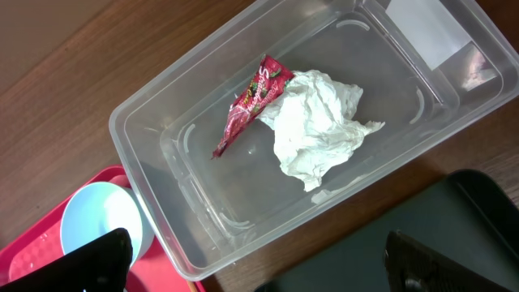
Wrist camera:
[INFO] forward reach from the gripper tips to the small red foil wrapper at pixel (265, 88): 22.8 cm
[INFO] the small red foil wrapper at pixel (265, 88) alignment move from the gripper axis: 0.8 cm right / 0.5 cm up
